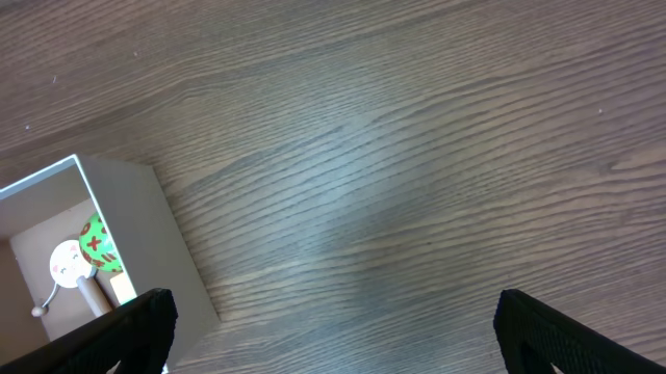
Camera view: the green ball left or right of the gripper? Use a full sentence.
With the gripper as reference, the green ball sits to the left.
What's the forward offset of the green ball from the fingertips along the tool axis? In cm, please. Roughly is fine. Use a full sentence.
The gripper's remaining advance to be level with the green ball is 17 cm.
